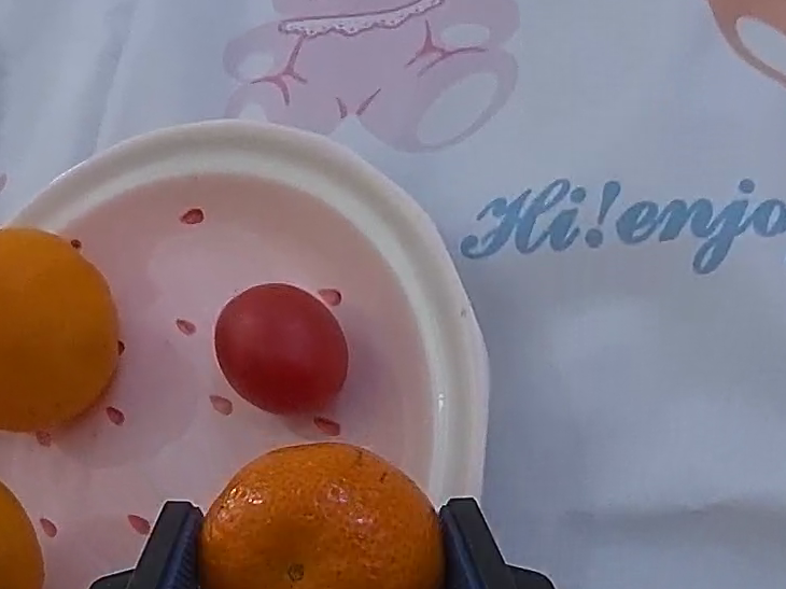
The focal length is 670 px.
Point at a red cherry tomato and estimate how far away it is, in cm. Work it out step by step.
Pixel: (282, 347)
Opposite edges: (214, 349), (349, 349)
Size in pixels = 349 − 214 = 135 px
True size ≈ 3.5 cm
Depth = focal length × true size / size in pixels = 670 × 3.5 / 135 = 17.4 cm
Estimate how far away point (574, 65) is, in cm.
17.2
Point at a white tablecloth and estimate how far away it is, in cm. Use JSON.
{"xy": [777, 496], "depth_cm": 11.5}
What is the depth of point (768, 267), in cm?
13.1
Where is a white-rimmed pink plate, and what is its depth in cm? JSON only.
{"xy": [445, 304], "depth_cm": 15.1}
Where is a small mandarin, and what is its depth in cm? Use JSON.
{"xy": [325, 560], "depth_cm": 10.0}
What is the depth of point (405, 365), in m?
0.160
